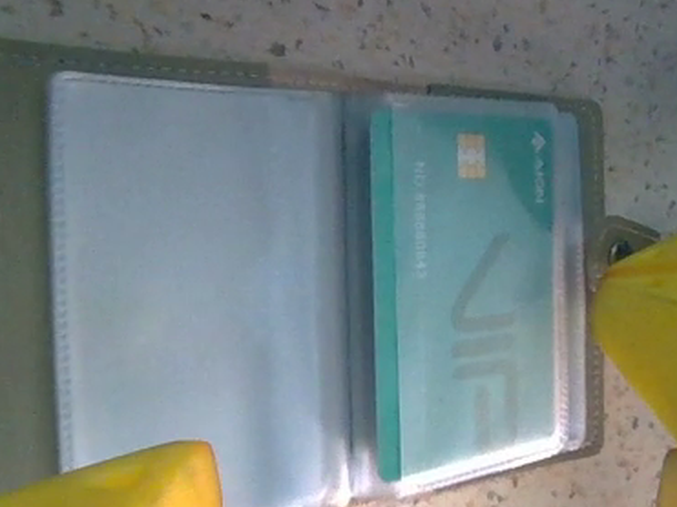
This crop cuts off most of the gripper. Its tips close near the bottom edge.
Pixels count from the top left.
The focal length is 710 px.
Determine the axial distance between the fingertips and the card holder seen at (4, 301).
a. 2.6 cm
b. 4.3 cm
b.

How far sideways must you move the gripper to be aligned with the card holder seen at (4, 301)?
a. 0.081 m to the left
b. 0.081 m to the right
a.

